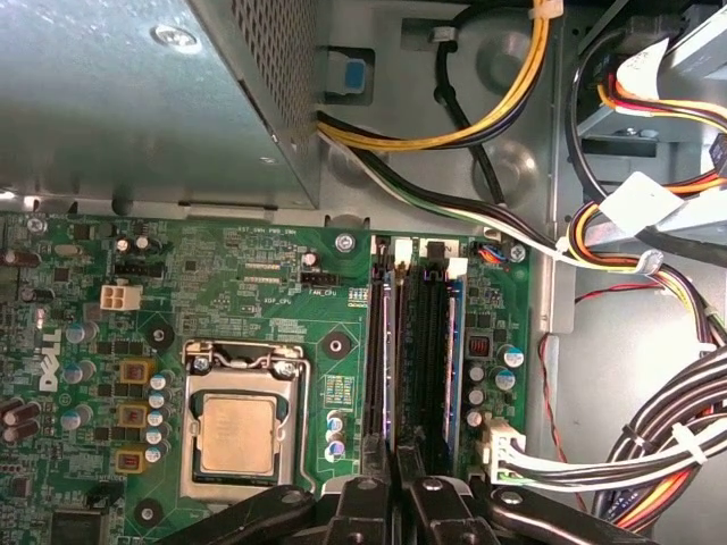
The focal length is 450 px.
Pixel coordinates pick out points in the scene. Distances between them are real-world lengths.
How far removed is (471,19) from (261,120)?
0.155m

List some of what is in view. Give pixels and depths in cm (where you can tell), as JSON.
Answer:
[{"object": "metal box", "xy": [138, 102], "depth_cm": 8.9}, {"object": "processor socket", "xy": [244, 436], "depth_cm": 18.3}, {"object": "thin board", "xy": [383, 342]}, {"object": "green motherboard", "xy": [262, 261], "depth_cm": 19.1}]

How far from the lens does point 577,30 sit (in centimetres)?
19.8

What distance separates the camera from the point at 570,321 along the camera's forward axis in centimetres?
19.4

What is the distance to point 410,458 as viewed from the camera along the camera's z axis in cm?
12.7

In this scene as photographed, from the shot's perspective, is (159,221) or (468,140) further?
(159,221)

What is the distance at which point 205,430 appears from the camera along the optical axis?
0.602 feet

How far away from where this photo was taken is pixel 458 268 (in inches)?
6.83

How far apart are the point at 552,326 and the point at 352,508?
13.5 cm

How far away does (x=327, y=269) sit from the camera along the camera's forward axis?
0.625 ft

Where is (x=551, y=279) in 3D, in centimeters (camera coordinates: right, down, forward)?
(8.3, 0.0, 19.7)

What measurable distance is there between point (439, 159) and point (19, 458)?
223 mm

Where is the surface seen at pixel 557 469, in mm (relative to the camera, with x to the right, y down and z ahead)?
(65, 64, 149)

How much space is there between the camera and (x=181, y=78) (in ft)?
0.250

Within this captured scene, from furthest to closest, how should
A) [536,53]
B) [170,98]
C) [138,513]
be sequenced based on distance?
[138,513]
[536,53]
[170,98]

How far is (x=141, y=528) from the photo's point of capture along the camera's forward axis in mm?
188

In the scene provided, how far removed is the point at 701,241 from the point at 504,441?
9.2cm

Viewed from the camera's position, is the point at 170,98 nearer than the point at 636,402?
Yes
